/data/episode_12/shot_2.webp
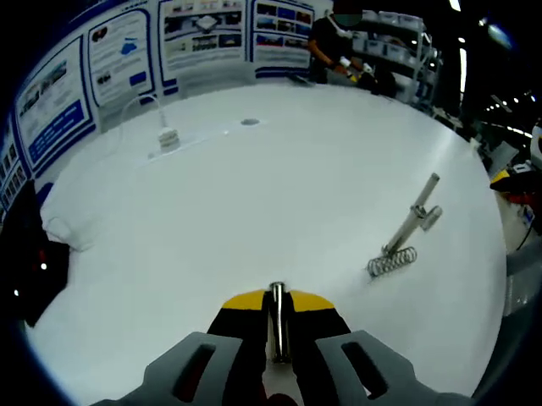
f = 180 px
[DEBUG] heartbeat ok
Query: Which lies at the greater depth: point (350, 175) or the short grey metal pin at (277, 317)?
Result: point (350, 175)
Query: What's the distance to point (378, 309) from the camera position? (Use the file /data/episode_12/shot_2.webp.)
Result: 10.6 centimeters
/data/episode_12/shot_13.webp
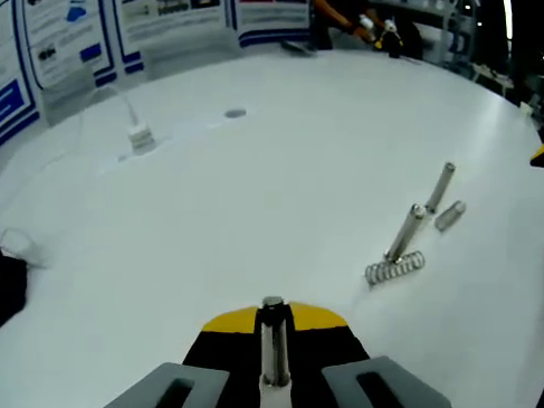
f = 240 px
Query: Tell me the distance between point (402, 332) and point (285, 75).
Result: 66.5 centimeters
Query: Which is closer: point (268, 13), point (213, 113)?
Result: point (213, 113)
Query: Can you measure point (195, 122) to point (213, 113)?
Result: 4.4 centimeters
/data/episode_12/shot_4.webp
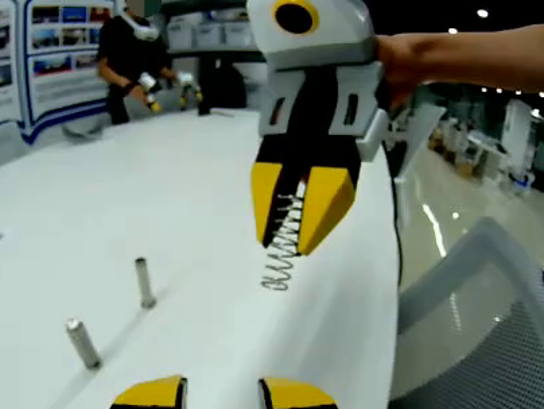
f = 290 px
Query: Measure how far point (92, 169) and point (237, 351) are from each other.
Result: 62.3 centimeters
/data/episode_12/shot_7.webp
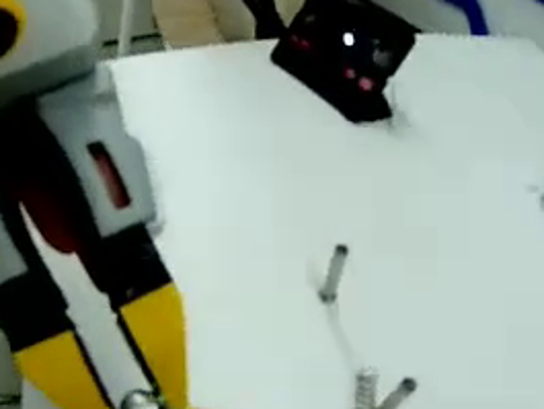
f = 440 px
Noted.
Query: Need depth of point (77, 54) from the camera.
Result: 12.1 centimeters
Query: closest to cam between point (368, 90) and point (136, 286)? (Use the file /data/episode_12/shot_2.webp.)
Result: point (136, 286)
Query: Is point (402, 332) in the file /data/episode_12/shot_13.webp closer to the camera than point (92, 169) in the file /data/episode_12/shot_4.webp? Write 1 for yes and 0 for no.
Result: 1
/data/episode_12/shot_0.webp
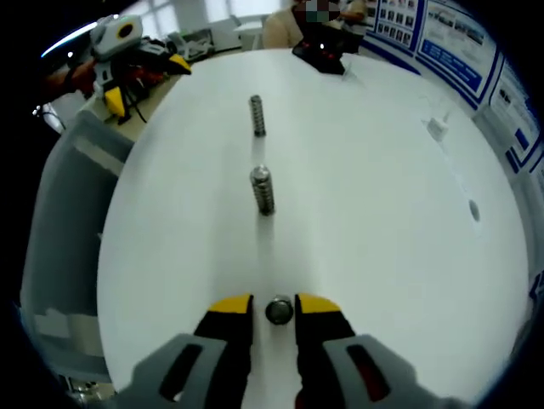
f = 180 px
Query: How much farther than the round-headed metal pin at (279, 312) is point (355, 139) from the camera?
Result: 13.1 centimeters
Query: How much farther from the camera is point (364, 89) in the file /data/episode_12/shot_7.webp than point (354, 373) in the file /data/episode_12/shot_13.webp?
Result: 50.5 centimeters
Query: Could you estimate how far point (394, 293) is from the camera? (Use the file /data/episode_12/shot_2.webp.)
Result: 11.4 centimeters
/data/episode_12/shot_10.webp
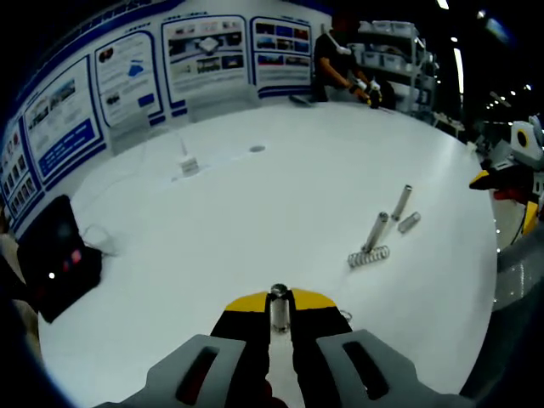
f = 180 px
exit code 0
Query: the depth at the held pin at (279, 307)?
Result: 11.1 centimeters
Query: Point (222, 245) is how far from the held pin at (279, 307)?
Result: 12.5 centimeters
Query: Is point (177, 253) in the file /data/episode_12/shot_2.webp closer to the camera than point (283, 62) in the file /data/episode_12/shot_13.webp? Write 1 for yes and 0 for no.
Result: 1
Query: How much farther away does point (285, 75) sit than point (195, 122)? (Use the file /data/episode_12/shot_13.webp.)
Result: 22.3 centimeters
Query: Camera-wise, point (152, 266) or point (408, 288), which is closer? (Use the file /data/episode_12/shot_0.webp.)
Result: point (408, 288)
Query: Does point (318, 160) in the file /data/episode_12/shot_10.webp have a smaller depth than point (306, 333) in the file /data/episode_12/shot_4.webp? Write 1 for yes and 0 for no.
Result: 0
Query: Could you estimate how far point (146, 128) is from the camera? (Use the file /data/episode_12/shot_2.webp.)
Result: 39.7 centimeters
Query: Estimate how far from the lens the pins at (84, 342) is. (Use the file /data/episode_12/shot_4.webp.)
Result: 16.8 centimeters
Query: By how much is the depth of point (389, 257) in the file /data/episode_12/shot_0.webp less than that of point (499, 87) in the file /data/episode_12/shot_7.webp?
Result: 57.3 centimeters
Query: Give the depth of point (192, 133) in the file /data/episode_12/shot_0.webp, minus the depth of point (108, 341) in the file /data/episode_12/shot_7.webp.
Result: -6.8 centimeters
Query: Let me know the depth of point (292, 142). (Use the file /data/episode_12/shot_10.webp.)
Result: 46.4 centimeters
